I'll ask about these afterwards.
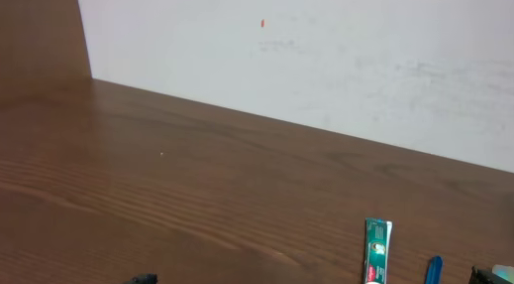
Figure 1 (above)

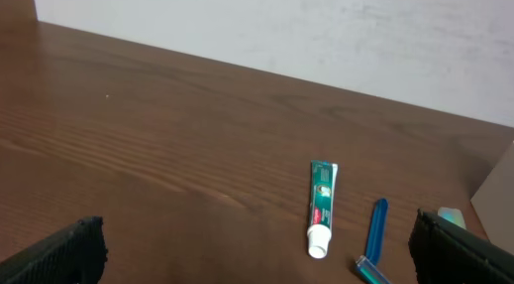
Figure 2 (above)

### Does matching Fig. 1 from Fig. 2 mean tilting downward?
no

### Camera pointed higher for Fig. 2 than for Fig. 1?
no

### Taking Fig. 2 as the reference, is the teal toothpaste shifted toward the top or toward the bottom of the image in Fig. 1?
toward the bottom

